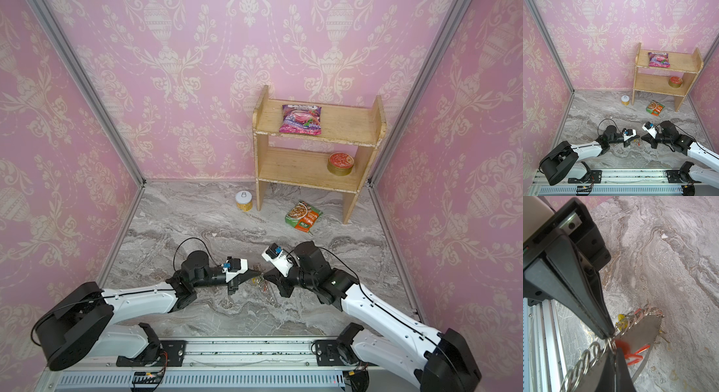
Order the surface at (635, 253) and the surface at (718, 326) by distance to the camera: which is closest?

surface at (718, 326)

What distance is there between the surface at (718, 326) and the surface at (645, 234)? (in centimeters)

30.5

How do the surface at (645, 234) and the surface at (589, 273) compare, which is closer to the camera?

surface at (589, 273)

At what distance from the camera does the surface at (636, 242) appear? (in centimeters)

36.2

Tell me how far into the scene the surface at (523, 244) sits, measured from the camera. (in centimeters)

9.0

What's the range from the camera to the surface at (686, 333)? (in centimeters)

22.7

